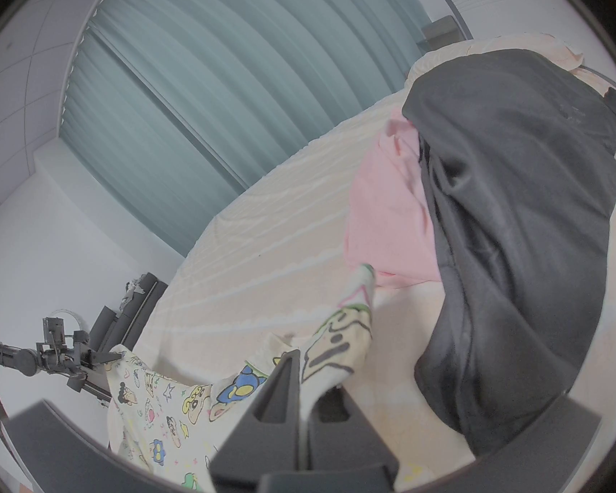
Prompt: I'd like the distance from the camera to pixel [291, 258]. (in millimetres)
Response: 274

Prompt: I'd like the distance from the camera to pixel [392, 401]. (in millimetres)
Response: 89

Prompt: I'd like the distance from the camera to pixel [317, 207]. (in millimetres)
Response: 333

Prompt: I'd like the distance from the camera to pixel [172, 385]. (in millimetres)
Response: 141

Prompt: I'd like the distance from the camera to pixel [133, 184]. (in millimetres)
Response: 1328

